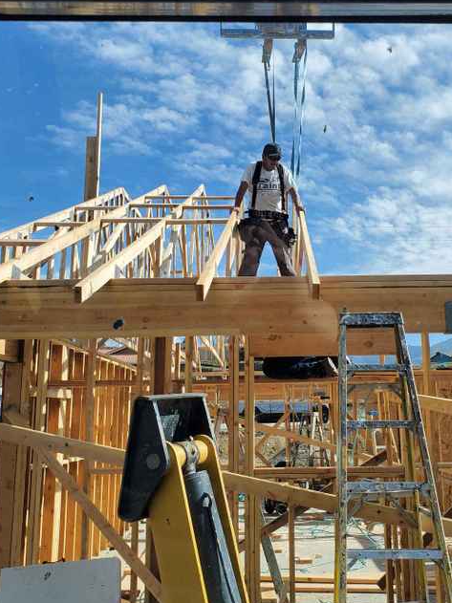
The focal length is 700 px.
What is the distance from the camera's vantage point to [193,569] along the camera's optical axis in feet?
7.17

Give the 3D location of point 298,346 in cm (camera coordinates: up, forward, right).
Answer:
(-44, 695, 72)

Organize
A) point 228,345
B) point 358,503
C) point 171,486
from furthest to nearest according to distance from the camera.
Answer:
point 228,345, point 358,503, point 171,486

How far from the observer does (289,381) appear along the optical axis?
9.09 meters

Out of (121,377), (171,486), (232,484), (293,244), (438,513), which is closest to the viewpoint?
(171,486)

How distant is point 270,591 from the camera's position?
9558 mm

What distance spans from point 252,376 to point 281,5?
20.1 ft

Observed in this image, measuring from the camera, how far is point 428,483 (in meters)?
3.35

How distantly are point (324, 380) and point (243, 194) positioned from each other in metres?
2.66

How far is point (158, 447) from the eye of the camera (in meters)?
2.19

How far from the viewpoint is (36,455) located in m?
7.95

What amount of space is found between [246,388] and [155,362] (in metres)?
1.22

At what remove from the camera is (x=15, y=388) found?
7929mm

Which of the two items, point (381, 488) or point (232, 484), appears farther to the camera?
point (232, 484)

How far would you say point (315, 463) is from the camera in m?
24.5

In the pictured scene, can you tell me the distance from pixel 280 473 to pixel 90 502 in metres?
2.91

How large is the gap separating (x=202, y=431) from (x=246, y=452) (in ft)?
16.2

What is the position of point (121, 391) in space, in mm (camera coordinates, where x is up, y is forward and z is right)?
(-1552, 12467, -1797)

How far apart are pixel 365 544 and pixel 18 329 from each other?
8.36 m

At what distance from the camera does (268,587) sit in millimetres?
9646

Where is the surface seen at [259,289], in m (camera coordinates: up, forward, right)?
(0.10, 5.52, 0.26)

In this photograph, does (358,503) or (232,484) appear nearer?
(358,503)

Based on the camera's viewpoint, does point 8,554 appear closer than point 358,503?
No
